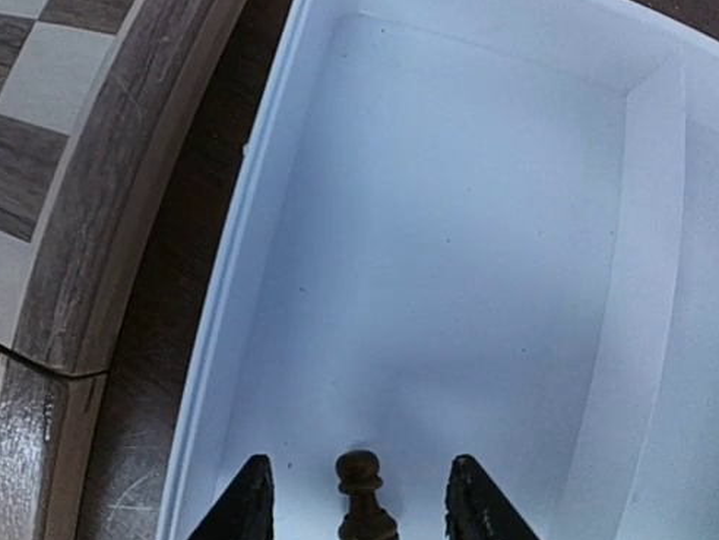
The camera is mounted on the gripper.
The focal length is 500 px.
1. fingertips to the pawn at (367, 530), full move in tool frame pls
right 0.2 cm / down 3.2 cm / forward 0.6 cm
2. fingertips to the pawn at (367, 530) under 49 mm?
yes
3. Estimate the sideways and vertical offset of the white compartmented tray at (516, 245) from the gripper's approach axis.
right 4.4 cm / up 2.5 cm
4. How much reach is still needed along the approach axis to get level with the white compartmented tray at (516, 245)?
5.9 cm
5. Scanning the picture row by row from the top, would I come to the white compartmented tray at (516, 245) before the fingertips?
yes
